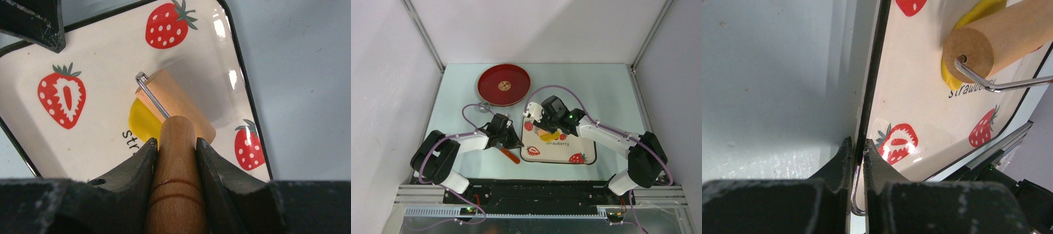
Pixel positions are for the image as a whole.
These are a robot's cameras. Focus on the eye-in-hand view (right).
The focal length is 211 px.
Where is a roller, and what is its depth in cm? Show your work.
Position in the image: (1005, 35)
Edge pixels: (995, 12), (1016, 60)
Size in the image = sqrt((1016 - 995)**2 + (60 - 12)**2) = 52 px
Physical size ~ 3.4 cm
Depth = focal length * physical size / size in the image = 211 * 3.4 / 52 = 13.8 cm
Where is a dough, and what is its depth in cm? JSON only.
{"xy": [947, 77], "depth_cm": 17.7}
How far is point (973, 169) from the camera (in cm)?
41.4
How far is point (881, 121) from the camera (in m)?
0.154
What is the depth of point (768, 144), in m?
0.109
